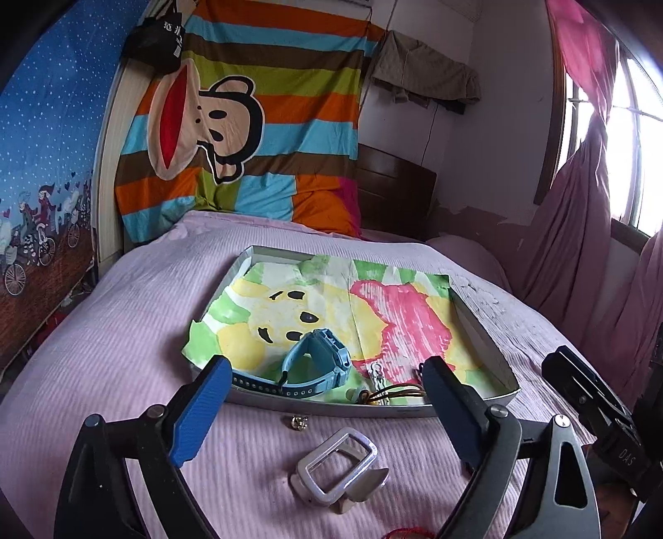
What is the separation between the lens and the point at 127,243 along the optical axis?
1000mm

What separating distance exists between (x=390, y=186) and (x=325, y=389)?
5.237 ft

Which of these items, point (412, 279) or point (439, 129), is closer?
point (412, 279)

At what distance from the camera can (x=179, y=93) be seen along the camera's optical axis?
2.687ft

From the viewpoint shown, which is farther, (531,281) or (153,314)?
(531,281)

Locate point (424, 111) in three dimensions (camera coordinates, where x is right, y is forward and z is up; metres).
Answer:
(0.672, 1.372, 1.231)

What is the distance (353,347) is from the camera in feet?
0.915

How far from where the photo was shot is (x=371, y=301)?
1.196 ft

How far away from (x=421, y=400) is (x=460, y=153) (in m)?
1.759

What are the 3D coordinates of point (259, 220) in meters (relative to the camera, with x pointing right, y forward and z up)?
(-0.292, 1.037, 0.289)

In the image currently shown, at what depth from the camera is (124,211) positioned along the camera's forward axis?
895 millimetres

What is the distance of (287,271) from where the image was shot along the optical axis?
37.1 centimetres

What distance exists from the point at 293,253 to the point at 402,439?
0.289m

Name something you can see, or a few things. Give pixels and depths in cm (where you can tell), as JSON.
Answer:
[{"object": "blue watch", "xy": [319, 365], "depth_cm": 22.7}, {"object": "pink bedspread", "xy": [104, 353]}]

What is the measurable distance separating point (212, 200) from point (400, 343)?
1.084 m

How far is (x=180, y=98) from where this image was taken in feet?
2.736

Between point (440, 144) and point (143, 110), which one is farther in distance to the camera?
point (440, 144)

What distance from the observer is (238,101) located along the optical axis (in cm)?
105.0
